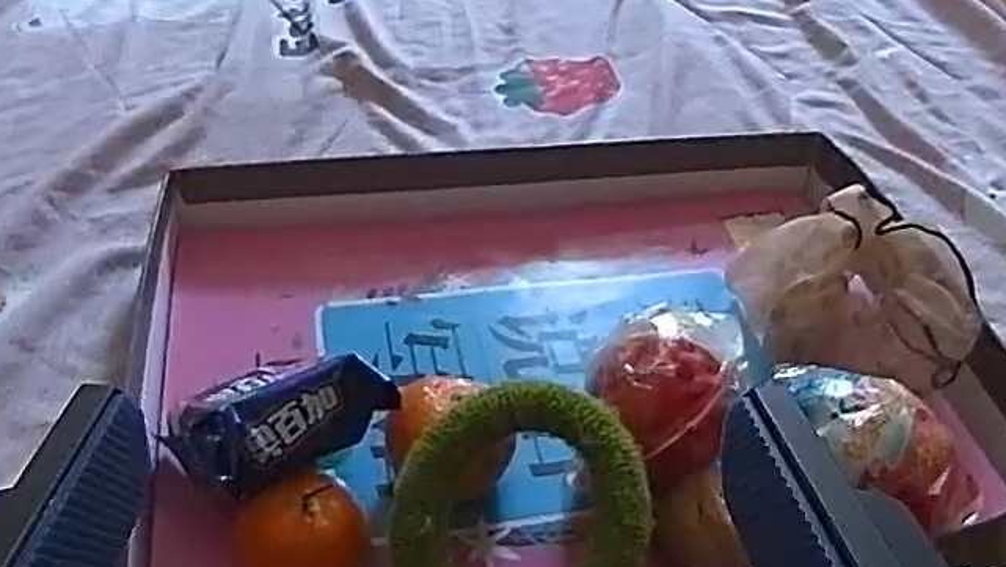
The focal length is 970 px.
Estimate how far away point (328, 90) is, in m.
0.508
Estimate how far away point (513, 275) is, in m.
0.392
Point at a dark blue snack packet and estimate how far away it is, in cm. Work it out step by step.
Pixel: (262, 424)
Opposite edges: (259, 369), (307, 466)
Size in the image = sqrt((307 - 259)**2 + (466 - 369)**2) = 108 px
Physical size ~ 3.1 cm
Distance from the camera = focal length * physical size / size in the image = 970 * 3.1 / 108 = 27.8 cm
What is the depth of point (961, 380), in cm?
32.6
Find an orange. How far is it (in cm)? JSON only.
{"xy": [297, 537], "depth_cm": 25.0}
